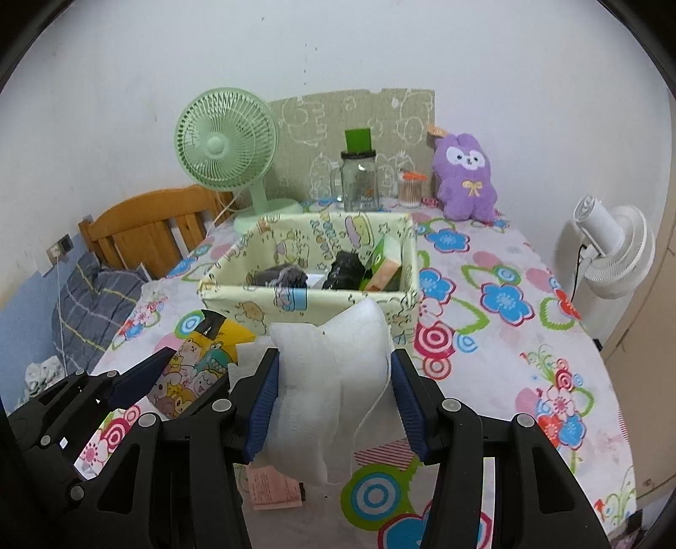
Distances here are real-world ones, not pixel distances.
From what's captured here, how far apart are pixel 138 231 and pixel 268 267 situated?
82.1cm

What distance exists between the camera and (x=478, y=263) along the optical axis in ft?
1.185

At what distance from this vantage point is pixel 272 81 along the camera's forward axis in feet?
1.548

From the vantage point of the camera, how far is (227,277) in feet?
0.840

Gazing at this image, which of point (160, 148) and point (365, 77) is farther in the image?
point (160, 148)

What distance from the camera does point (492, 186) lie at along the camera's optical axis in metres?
0.456

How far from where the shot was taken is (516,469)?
0.147 feet

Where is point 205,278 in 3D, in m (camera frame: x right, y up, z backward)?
(-0.124, 0.011, -0.227)

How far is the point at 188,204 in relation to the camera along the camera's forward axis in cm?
67.7

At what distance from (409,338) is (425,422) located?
0.139 metres

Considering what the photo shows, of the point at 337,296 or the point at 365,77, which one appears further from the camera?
the point at 365,77

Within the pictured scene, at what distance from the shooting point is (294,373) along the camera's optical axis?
0.107 meters

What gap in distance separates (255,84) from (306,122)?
17.7 cm

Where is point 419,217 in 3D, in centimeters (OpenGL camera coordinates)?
(17.4, 15.0, -50.8)

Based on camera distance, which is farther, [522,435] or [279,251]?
[279,251]

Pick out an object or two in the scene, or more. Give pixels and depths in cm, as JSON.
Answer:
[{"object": "box", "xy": [338, 302], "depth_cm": 18.8}, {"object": "white face mask", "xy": [334, 380], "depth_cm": 10.2}, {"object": "pink paper slip", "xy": [271, 486], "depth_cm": 15.5}, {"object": "table", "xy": [507, 338], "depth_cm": 24.5}, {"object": "green-and-orange packet", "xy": [382, 264], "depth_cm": 25.6}]

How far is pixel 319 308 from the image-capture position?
0.196 metres

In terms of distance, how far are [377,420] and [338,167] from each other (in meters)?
0.622
